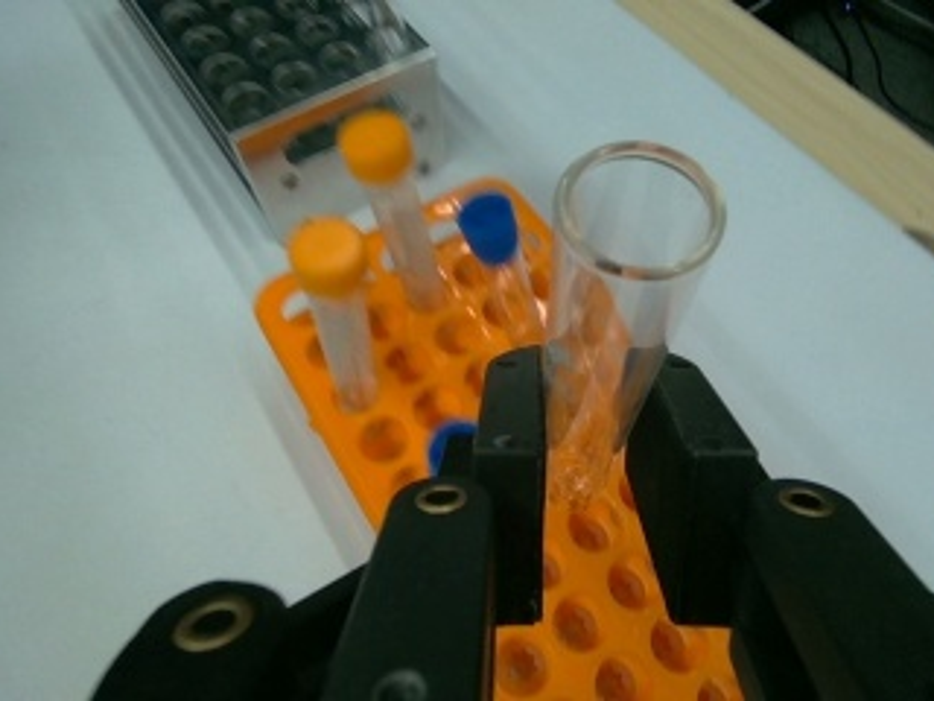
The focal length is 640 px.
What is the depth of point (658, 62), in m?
0.404
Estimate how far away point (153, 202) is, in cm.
34.0
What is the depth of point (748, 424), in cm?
28.8
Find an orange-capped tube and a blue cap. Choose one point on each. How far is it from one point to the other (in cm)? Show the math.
Orange-capped tube: at (375, 138), depth ≈ 18.6 cm
Blue cap: at (485, 217), depth ≈ 17.5 cm
Gap across the image ≈ 4.2 cm
Depth gap = 18.6 - 17.5 = 1.1 cm
Total distance = √(gap across the image² + depth gap²) = √(4.2² + 1.1²) = 4.3 cm
